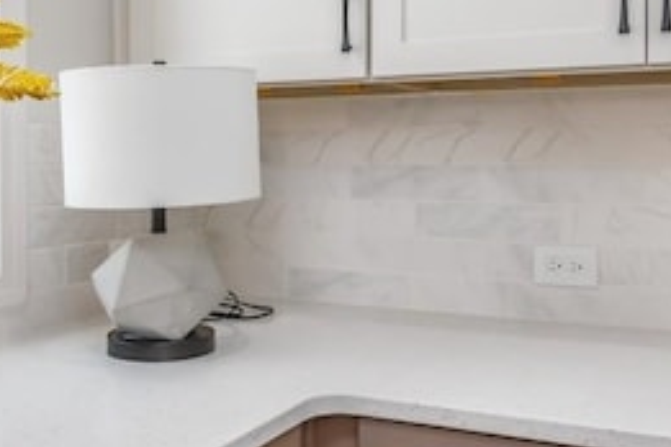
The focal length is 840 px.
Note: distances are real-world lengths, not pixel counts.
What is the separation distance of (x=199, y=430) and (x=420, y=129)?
98 cm

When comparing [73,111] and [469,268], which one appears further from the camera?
[469,268]

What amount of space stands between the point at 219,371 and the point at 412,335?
43 cm

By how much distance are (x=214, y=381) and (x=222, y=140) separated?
38cm

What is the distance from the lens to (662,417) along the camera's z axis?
3.65ft

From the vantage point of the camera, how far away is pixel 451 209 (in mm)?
1809

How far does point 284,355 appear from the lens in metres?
1.44

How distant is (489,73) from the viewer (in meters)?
1.44

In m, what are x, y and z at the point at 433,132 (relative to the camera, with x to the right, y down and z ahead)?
(0.21, -0.20, 1.82)

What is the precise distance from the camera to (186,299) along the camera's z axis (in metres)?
1.40

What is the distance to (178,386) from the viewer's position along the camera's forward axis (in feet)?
4.07

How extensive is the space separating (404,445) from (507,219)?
2.31 feet

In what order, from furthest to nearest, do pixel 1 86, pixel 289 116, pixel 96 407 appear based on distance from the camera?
pixel 289 116, pixel 96 407, pixel 1 86

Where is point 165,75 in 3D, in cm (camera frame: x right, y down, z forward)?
(-27, -23, 129)

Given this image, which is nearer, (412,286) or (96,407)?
(96,407)

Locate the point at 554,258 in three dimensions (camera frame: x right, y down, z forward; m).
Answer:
(0.44, 0.07, 1.72)

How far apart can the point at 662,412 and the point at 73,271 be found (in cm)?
114

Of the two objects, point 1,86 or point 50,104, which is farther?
point 50,104

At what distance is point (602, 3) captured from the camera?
4.42 feet

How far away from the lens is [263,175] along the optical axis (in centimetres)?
199

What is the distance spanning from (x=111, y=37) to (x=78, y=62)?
0.13 metres

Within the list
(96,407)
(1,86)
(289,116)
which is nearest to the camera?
(1,86)

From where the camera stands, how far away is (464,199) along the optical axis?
179 centimetres
